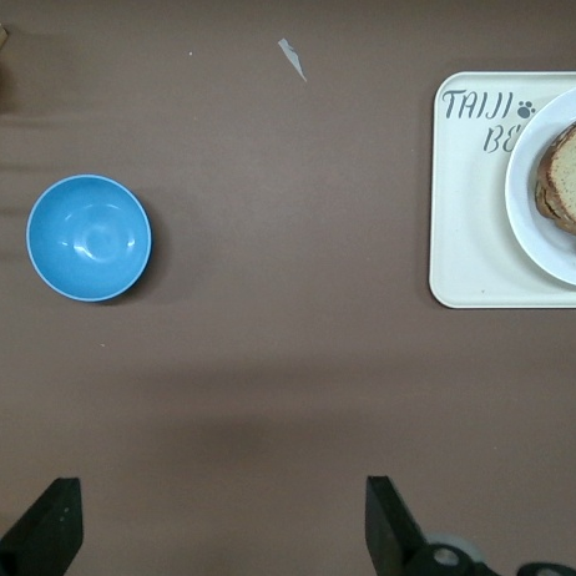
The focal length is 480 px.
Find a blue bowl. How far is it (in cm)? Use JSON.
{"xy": [89, 236], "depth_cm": 55.6}
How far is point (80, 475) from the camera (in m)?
0.592
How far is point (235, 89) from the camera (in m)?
0.547
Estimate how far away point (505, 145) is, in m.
0.550
